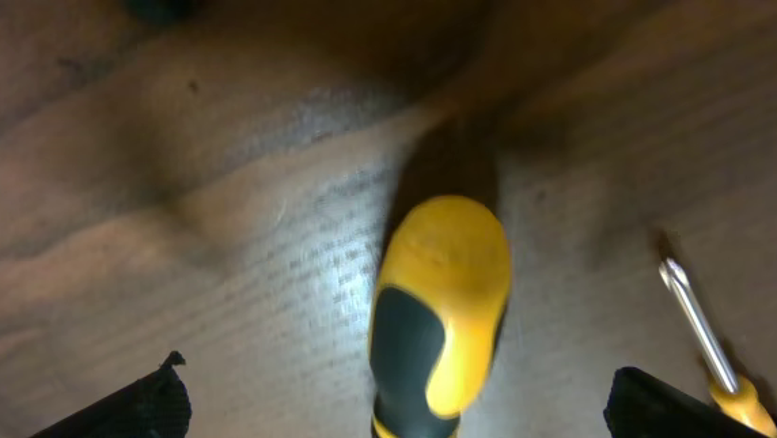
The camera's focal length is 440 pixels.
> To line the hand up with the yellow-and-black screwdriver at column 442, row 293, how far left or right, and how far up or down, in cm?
right 0.9; up 2.8
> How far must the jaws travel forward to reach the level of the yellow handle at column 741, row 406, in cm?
2.0
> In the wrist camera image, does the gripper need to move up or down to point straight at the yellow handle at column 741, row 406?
down
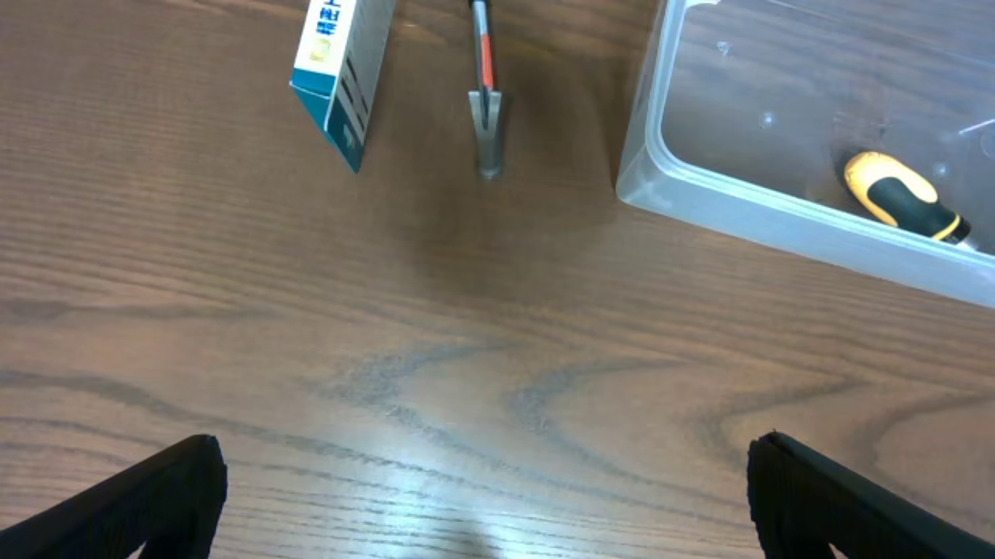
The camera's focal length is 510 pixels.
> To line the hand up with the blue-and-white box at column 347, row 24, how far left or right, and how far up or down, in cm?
left 7.2; up 7.7
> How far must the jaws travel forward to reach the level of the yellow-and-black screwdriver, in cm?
21.9
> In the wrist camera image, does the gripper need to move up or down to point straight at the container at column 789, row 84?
up
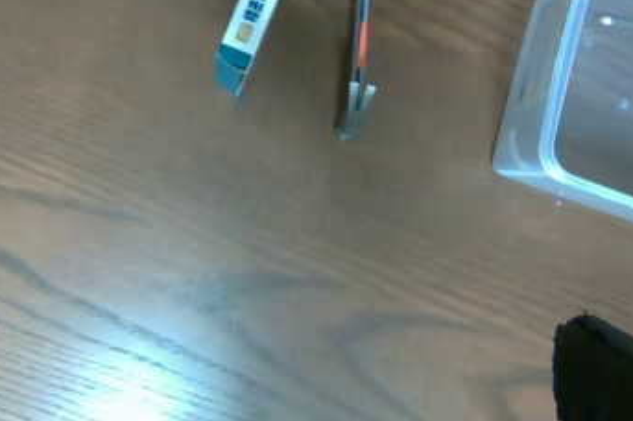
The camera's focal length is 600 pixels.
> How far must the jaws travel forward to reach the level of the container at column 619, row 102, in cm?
33.8
